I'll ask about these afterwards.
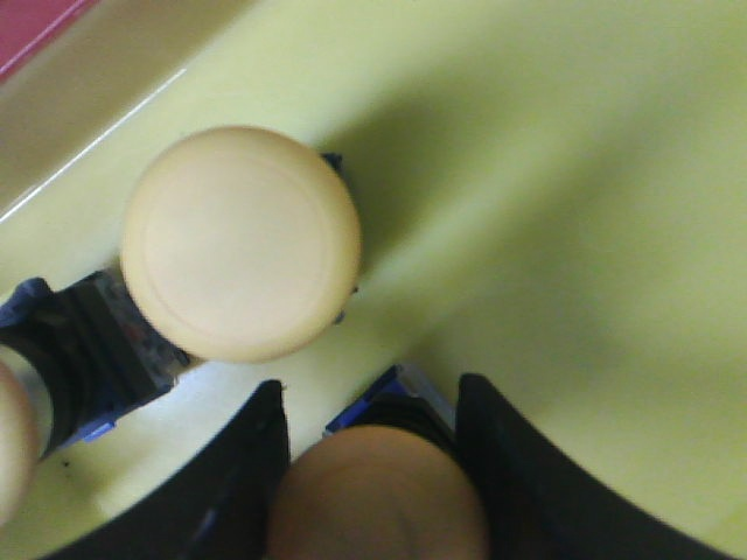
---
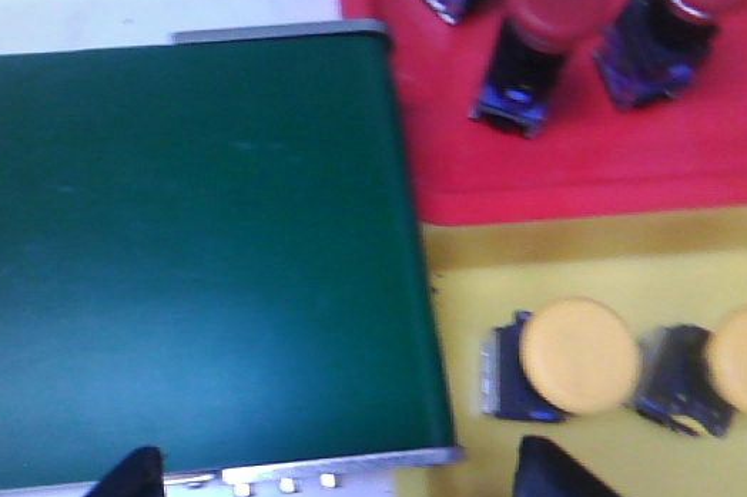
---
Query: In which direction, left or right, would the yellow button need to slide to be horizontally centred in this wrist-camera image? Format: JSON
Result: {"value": "left"}
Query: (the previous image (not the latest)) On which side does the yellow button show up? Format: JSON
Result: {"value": "left"}
